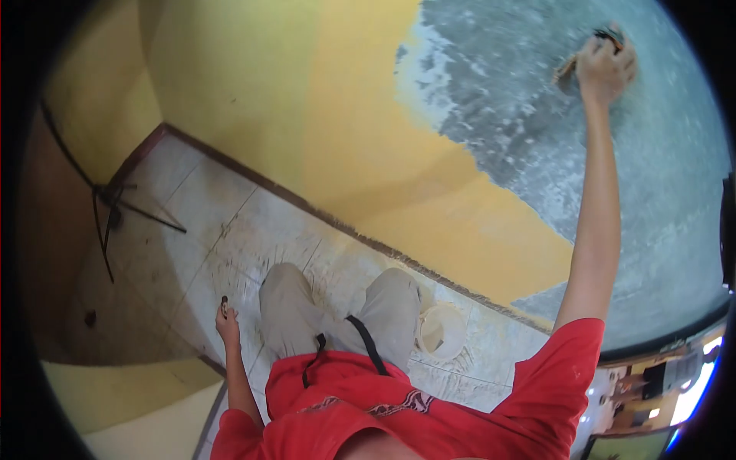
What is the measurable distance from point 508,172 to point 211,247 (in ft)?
3.542

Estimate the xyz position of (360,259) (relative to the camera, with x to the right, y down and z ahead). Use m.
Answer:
(-0.074, 0.119, 0.999)

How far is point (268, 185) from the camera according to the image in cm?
93.7

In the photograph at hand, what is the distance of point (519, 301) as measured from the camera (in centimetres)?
90.5

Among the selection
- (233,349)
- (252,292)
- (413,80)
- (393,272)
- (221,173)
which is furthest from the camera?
(221,173)

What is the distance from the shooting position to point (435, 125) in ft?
1.461

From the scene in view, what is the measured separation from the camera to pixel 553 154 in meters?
0.361

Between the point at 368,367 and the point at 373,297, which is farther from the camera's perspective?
the point at 373,297

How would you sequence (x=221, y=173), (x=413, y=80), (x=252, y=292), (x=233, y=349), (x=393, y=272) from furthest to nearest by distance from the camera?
(x=221, y=173)
(x=252, y=292)
(x=393, y=272)
(x=233, y=349)
(x=413, y=80)

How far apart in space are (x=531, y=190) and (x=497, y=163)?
110mm

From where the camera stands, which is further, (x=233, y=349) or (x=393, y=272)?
(x=393, y=272)

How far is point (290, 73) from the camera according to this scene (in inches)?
18.10

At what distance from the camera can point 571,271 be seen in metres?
0.240

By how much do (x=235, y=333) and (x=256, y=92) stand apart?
67.0 cm

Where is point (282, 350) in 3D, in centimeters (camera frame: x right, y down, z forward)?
(-23.3, 29.1, 49.1)

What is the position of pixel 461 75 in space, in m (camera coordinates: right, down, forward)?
(0.149, -0.276, 0.333)

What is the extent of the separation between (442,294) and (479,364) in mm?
412

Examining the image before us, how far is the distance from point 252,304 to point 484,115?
3.120ft

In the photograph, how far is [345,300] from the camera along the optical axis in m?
0.920

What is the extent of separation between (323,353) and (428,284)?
63.5 cm

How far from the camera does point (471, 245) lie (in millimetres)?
752

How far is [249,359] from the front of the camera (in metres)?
0.706
